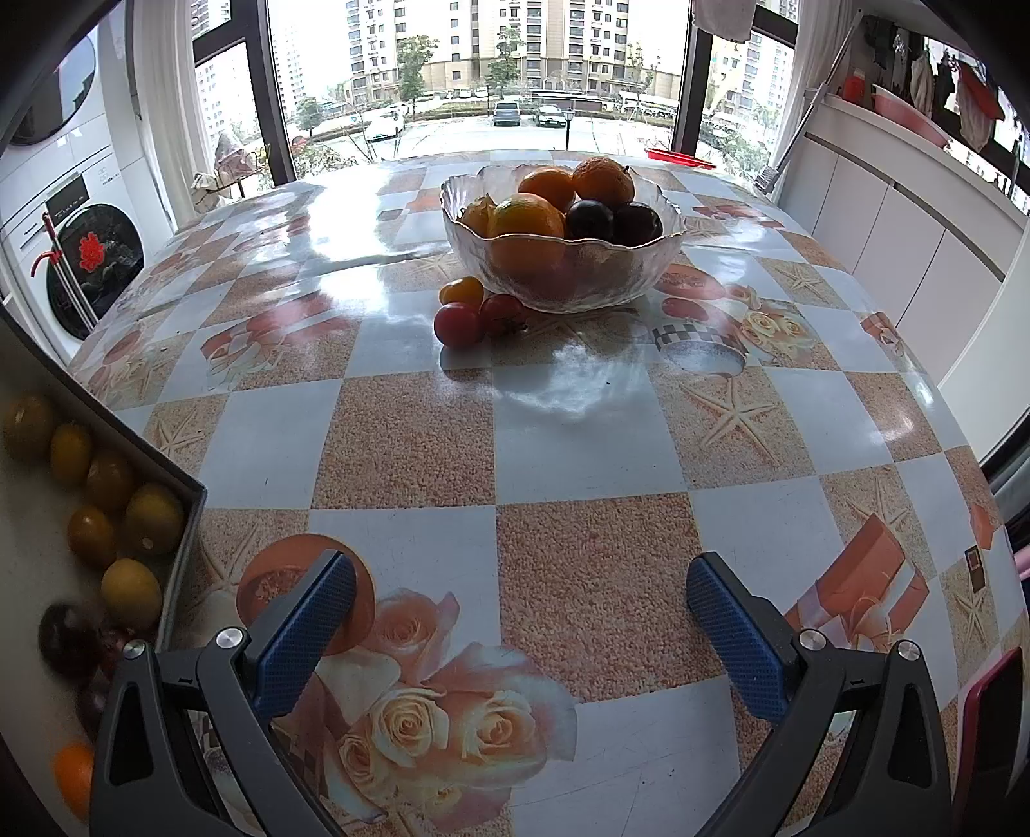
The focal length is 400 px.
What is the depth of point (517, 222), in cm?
15.0
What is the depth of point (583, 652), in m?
0.10
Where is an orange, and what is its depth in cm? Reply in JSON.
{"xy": [552, 181], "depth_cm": 18.9}
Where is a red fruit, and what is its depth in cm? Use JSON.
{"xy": [456, 324], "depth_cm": 16.2}
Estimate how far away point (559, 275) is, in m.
0.16
